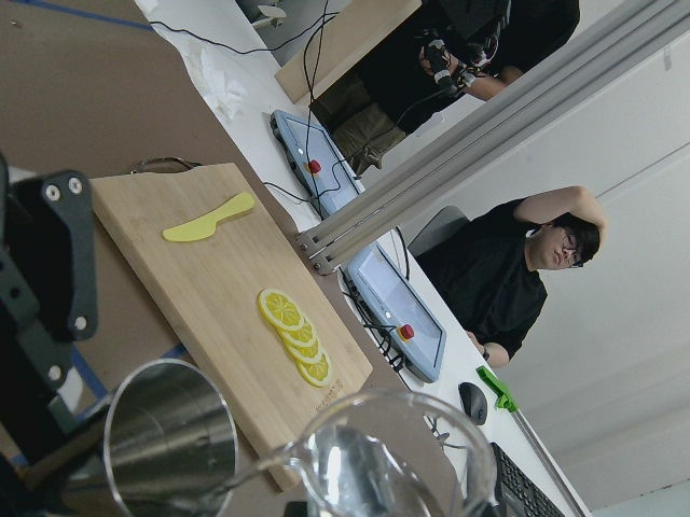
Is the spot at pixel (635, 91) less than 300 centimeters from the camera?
Yes
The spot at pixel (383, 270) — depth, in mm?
Around 1103 millimeters
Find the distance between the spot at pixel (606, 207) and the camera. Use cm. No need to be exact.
Around 233 centimeters
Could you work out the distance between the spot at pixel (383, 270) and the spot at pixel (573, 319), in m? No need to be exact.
Around 1.80 meters
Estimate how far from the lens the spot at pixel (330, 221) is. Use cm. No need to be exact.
Around 67 centimeters
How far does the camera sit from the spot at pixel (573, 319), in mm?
Around 2526 millimeters
